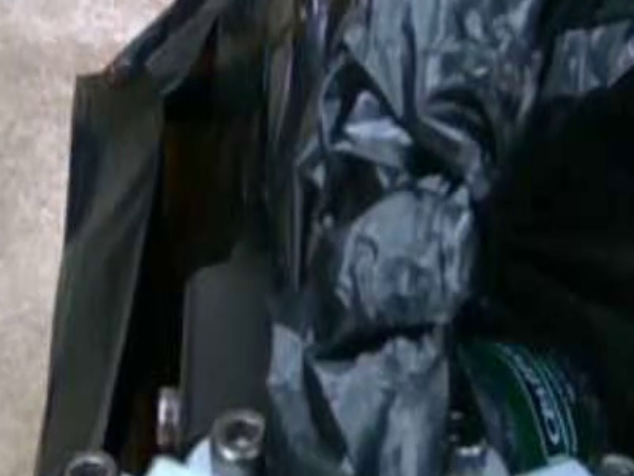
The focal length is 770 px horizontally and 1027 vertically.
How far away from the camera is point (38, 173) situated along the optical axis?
17.80 inches

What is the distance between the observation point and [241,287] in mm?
123

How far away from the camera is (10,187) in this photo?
44.2 cm

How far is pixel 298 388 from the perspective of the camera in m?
0.105

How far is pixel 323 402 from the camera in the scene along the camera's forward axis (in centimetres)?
10.3

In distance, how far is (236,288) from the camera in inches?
4.83

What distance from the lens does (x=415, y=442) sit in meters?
0.102

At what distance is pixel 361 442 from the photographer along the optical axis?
4.00 inches
